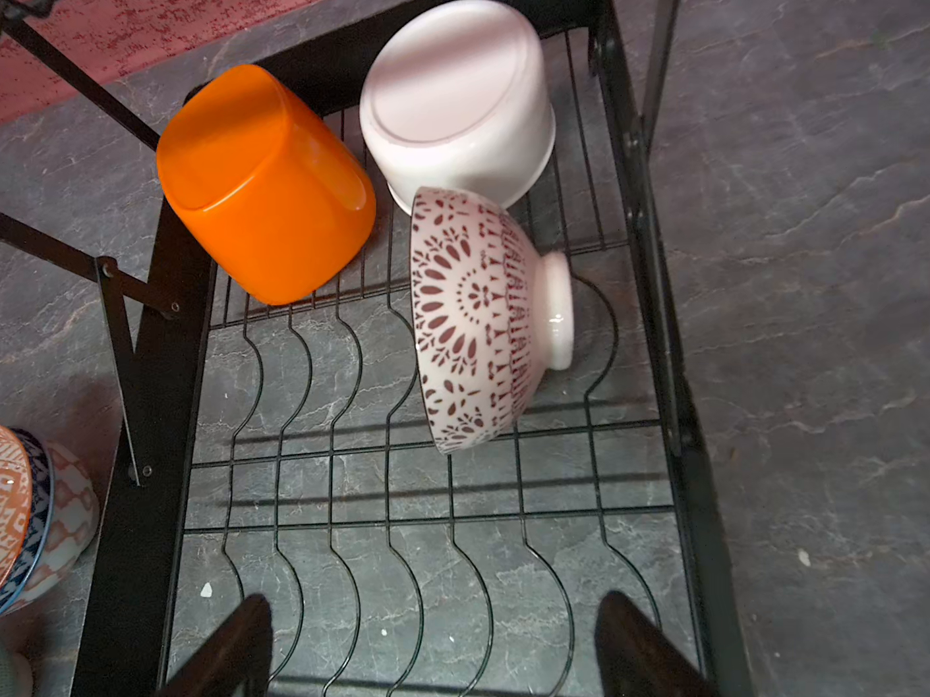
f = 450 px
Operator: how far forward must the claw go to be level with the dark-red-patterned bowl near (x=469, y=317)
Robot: 84 mm
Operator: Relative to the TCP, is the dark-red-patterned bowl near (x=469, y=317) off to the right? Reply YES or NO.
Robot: YES
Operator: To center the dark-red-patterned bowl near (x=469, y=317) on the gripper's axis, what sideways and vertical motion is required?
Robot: right 17 mm, then up 32 mm
